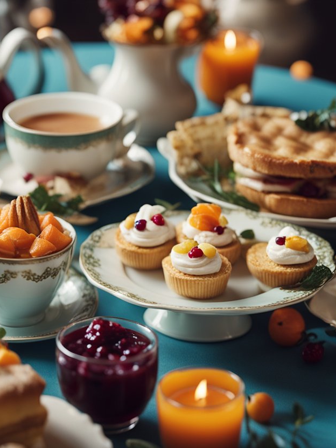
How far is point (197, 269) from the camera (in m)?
1.018
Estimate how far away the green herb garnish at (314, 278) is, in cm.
101.0
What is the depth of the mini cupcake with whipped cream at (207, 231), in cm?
106.4
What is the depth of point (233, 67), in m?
1.421
